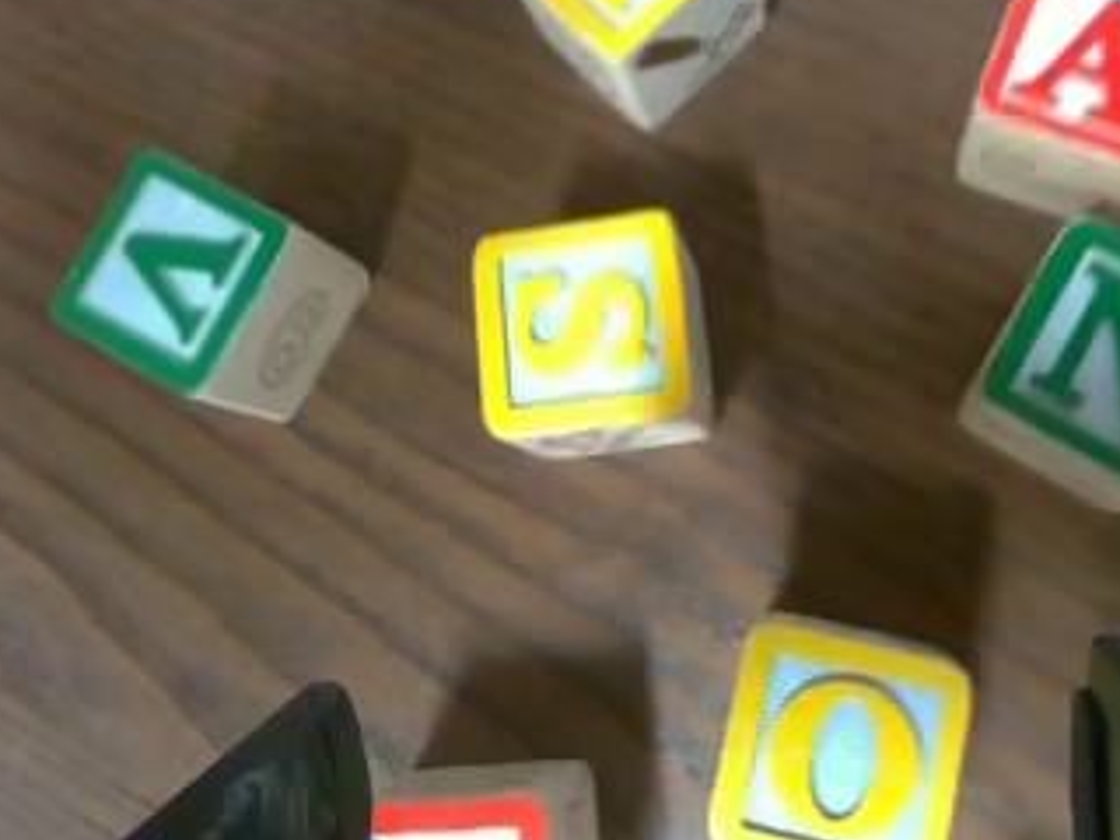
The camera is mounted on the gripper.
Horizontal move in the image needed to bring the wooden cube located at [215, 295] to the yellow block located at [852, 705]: right.
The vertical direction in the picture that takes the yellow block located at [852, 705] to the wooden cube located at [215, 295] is up.
